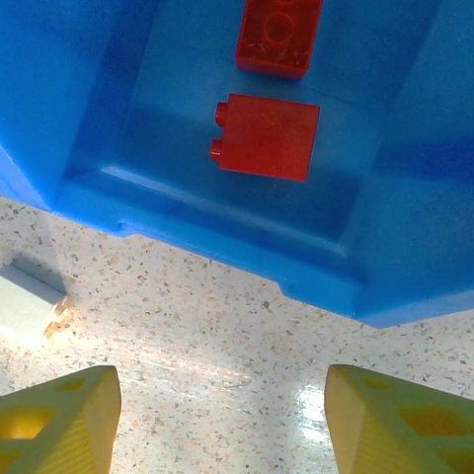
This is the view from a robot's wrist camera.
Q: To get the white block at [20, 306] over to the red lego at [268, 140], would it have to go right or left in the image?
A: right
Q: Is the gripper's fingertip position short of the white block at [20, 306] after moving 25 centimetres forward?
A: nope
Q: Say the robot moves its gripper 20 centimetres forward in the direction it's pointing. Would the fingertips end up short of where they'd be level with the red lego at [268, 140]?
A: nope
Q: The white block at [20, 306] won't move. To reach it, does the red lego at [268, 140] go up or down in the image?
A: down
